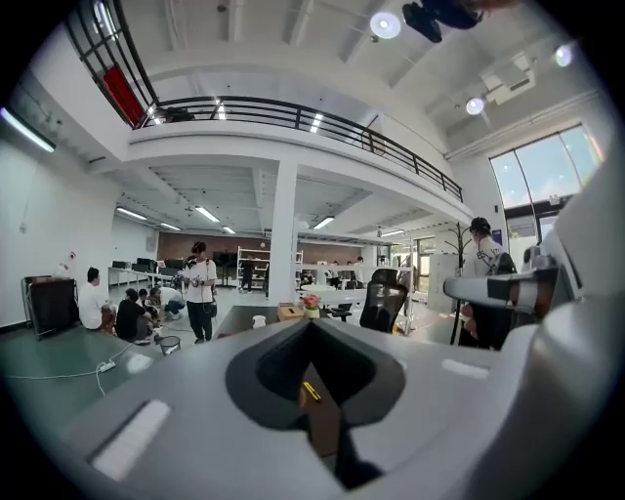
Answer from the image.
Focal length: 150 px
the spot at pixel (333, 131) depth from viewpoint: 1.9 m
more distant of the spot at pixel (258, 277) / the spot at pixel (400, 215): the spot at pixel (258, 277)
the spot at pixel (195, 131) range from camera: 1.1 m
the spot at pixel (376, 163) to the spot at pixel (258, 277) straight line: 4.8 m
